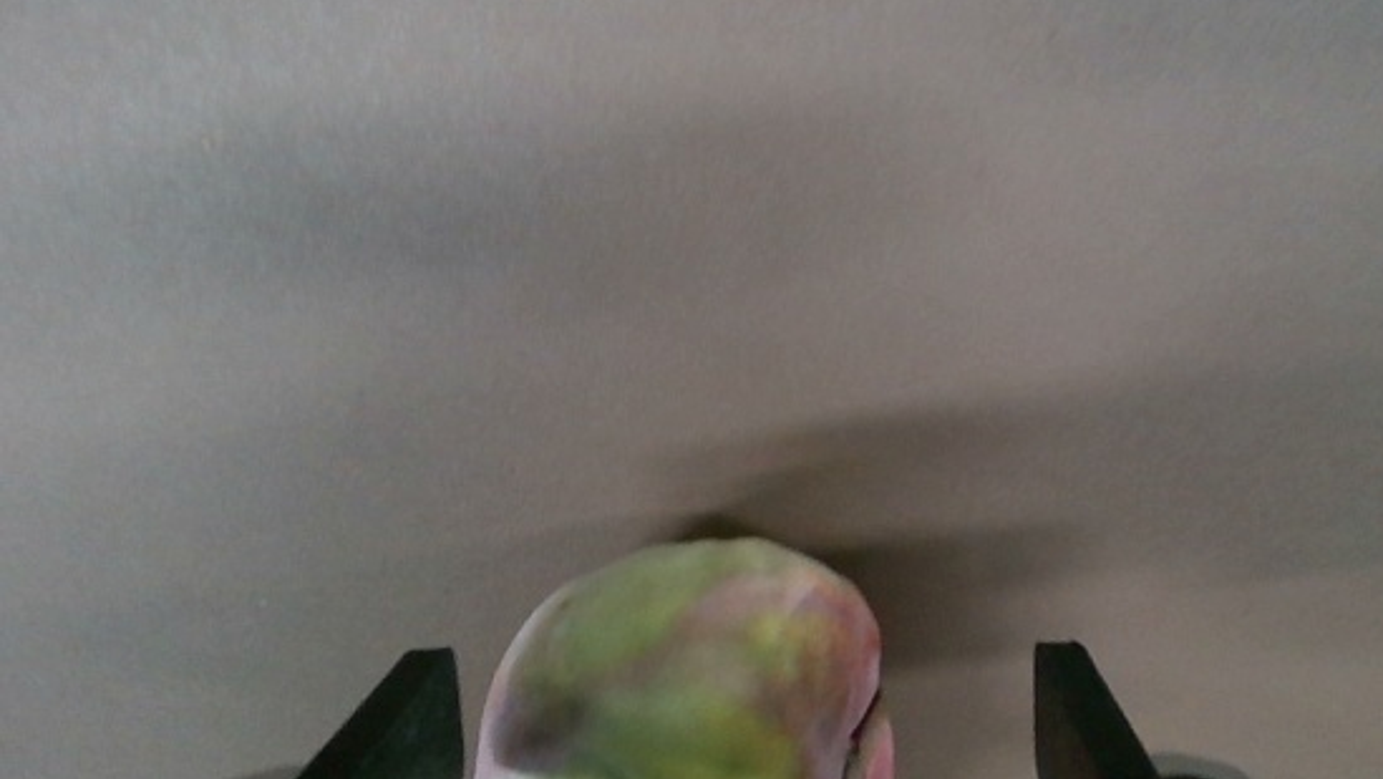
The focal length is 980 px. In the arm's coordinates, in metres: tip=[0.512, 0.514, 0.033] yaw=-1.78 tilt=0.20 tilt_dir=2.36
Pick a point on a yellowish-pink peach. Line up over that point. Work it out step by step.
Yellowish-pink peach: at (681, 732)
Where the gripper would land: (748, 664)
Offset right in the picture ≈ -0.007 m
Offset up in the picture ≈ 0.004 m
Picture right, in the arm's axes = (cos(yaw), sin(yaw)) = (cos(-1.78), sin(-1.78)) = (-0.208, -0.978)
Picture up, in the arm's axes = (-sin(yaw), cos(yaw)) = (0.978, -0.208)
Move = offset right * picture right + offset up * picture up = -0.007 * (-0.208, -0.978) + 0.004 * (0.978, -0.208) = (0.005, 0.006) m
Target = tip + move = (0.512, 0.514) + (0.005, 0.006) = (0.517, 0.520) m
Length of the move = sqrt(0.005^2 + 0.006^2) = 0.008 m
Lined up to begin with (within 0.02 m)? 0.008 < 0.02, so yes
